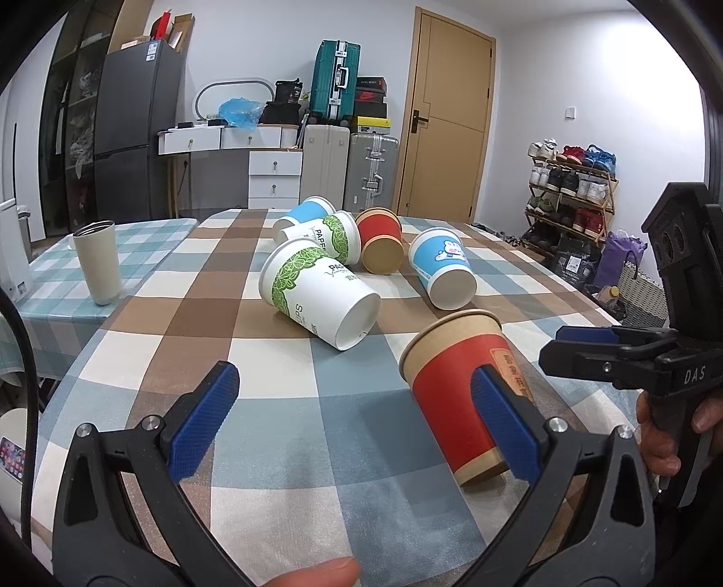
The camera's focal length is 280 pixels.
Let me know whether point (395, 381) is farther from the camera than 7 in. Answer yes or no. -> Yes.
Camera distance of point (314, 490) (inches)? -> Around 5.0 in.
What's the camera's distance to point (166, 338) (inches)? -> Around 8.7 in.
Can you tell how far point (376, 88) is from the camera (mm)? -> Around 1742 mm.
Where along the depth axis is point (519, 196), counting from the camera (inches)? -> Around 95.5 in.
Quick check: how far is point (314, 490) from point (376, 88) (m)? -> Around 2.326 m.
